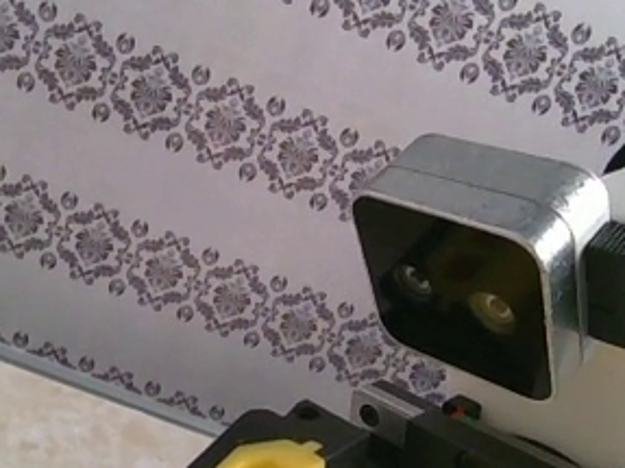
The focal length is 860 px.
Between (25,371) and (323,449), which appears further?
(25,371)

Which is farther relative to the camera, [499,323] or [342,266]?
[342,266]

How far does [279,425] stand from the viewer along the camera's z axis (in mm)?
194

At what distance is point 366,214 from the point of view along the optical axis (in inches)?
6.55

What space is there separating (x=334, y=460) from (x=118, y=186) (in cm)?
50.6

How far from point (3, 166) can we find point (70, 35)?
0.117m

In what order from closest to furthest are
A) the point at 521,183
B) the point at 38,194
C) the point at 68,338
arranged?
1. the point at 521,183
2. the point at 38,194
3. the point at 68,338

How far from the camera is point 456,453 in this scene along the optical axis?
18.3 centimetres

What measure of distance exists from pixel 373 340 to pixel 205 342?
0.139 metres

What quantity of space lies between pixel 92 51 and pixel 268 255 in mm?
206

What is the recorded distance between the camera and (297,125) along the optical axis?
0.646 meters

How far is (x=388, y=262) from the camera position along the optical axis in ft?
0.561

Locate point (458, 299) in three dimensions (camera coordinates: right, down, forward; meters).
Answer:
(0.027, 0.012, 0.163)

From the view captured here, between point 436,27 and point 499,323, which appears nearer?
point 499,323

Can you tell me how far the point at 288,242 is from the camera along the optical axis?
68.0cm

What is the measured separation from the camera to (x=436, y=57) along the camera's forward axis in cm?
63.1

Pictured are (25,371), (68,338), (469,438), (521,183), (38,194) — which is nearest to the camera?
(521,183)

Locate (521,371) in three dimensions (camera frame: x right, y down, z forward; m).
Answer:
(0.039, 0.026, 0.164)

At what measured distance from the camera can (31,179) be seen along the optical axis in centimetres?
65.4

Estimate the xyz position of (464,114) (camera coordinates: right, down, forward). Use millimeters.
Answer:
(111, -88, 648)

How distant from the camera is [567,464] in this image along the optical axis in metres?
0.186

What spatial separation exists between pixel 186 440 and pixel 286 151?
0.751 ft

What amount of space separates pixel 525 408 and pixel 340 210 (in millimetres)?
488
